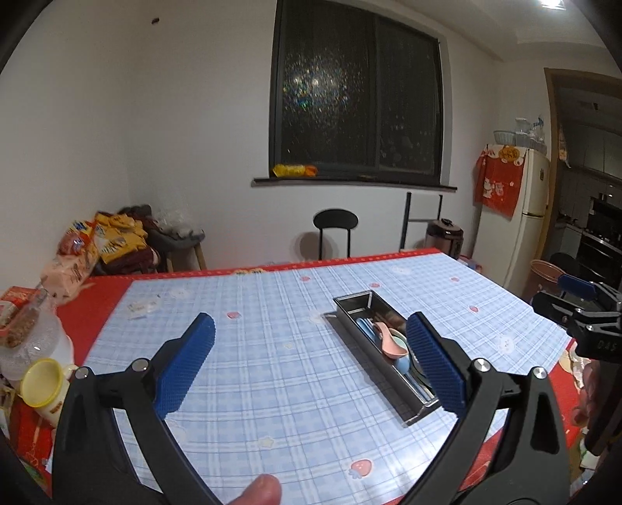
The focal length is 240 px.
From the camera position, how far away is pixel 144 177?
1078mm

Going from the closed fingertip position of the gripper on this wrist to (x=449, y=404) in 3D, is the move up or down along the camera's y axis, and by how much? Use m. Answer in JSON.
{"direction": "down", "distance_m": 0.019}

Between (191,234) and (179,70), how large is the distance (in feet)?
3.153

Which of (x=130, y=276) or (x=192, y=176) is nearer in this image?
(x=130, y=276)

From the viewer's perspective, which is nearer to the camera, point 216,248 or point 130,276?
point 130,276

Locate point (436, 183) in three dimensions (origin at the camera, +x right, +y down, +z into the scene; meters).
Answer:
(1.022, -0.539, 1.717)

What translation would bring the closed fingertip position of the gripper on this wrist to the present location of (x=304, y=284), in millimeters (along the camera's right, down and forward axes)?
(-16, 55, 476)

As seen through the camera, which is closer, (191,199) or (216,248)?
(191,199)

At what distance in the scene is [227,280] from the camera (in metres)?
0.610

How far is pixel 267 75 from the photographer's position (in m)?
1.090

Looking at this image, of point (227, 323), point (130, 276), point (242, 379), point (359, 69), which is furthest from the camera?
point (359, 69)

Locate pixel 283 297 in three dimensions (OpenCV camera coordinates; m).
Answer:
(-0.064, 0.112, 0.545)

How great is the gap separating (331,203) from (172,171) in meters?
0.968

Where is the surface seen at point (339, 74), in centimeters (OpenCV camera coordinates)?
(19.2, -116.2, 128.1)

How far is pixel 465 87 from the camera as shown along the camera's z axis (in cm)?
136.6

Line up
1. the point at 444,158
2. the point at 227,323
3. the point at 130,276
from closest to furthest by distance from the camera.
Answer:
the point at 227,323 → the point at 130,276 → the point at 444,158

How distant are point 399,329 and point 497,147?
1925mm

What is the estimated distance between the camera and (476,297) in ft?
1.738

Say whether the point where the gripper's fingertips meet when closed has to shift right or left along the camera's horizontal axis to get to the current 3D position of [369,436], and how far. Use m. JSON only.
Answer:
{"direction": "right", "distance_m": 0.074}

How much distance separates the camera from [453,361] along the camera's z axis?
0.066 m

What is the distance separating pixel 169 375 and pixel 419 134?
2.030 meters

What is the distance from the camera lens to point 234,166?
1229mm

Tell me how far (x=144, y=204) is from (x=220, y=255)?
21.56 inches

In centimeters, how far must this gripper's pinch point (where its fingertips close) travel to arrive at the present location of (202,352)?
6.3

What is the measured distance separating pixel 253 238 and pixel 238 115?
2.373ft

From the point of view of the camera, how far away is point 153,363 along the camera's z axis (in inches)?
2.51

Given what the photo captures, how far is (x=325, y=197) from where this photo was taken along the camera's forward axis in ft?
4.709
